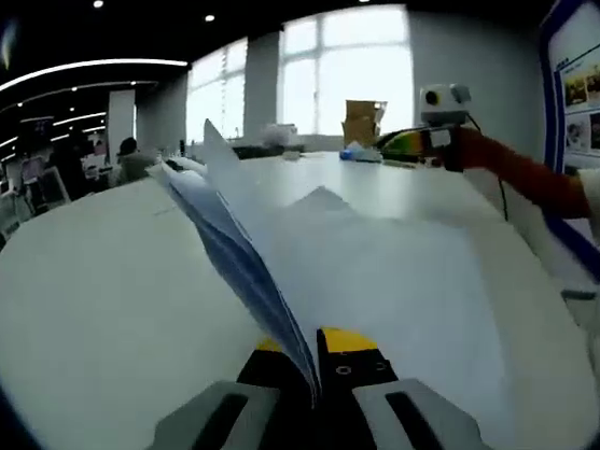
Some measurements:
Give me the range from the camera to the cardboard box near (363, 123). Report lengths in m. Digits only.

1.542

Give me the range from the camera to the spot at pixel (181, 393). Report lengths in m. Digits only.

0.080

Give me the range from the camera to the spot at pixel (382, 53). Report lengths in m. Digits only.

1.888

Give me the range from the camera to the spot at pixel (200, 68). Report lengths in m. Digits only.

3.355

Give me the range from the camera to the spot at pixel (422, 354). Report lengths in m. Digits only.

0.103

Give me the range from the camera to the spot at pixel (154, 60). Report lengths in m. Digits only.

2.516

